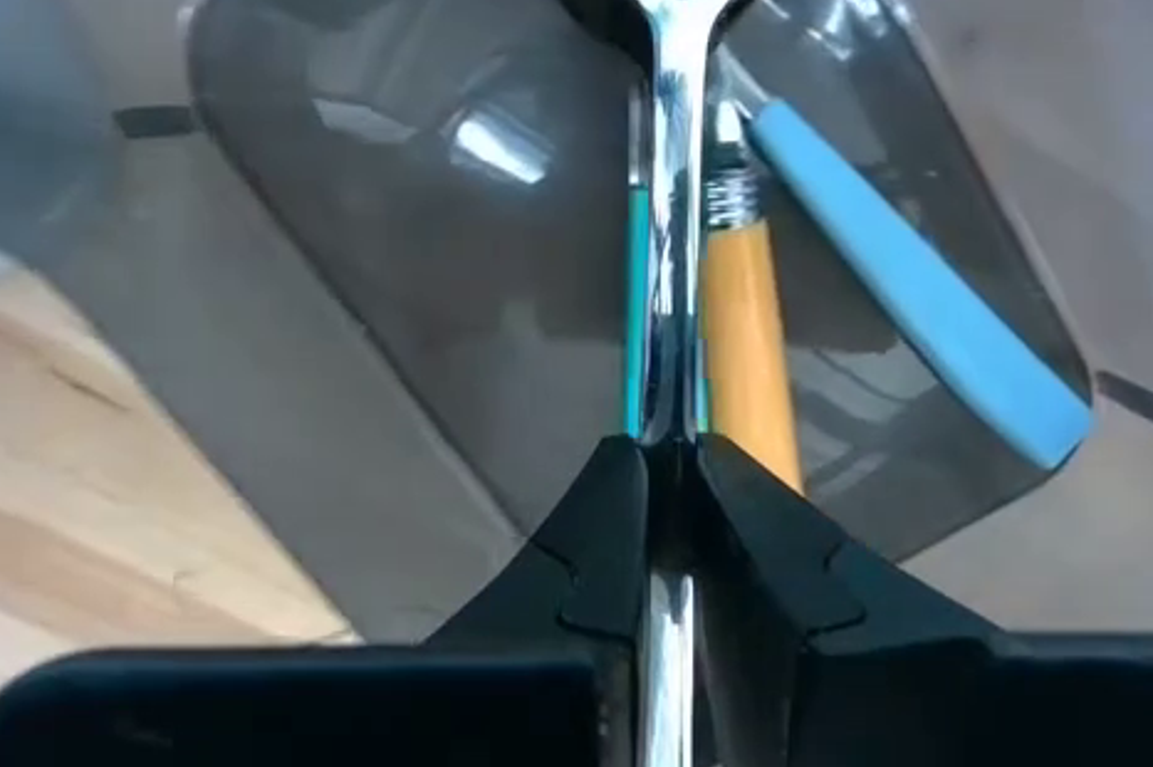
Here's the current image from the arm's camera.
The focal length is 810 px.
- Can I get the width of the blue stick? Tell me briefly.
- roughly 1.5 cm
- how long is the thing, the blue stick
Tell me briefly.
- Looks like 9.0 cm.
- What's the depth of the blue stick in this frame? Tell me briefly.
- 15.7 cm.
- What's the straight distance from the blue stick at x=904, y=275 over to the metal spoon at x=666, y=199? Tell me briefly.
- About 7.0 cm, straight-line.
